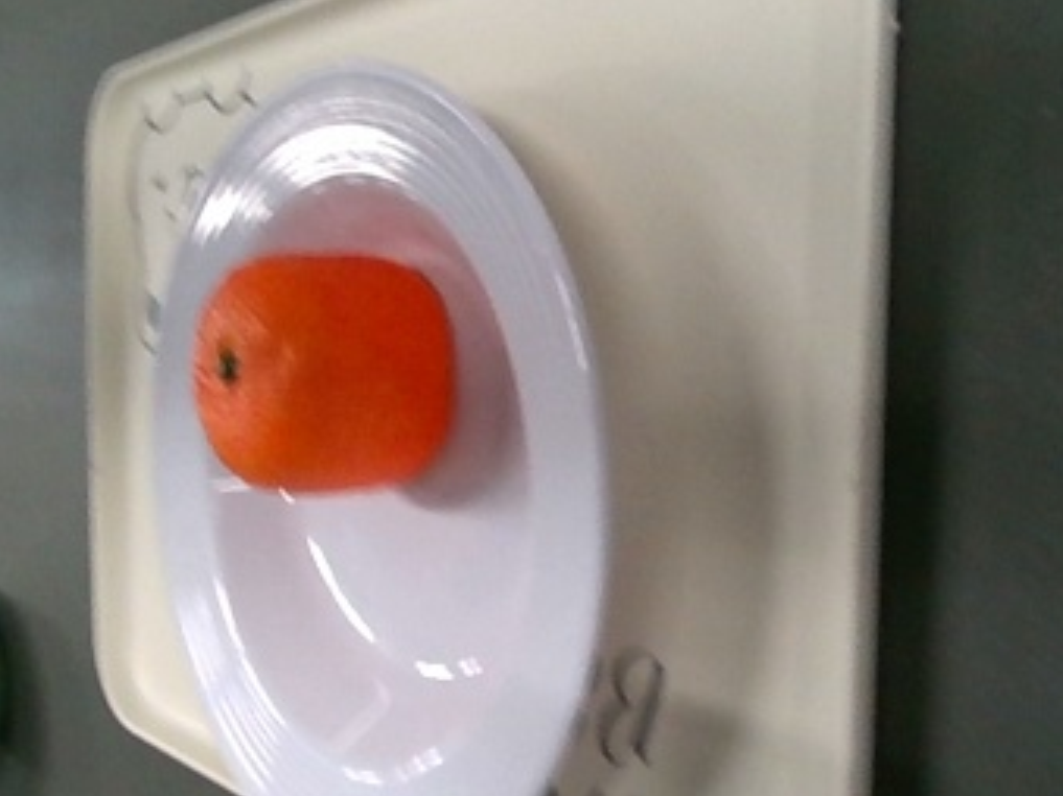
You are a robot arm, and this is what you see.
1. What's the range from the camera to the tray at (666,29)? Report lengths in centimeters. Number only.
28.0
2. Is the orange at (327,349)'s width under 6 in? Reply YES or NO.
YES
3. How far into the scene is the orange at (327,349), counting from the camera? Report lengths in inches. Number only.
12.0
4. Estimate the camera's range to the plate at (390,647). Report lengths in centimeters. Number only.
37.8
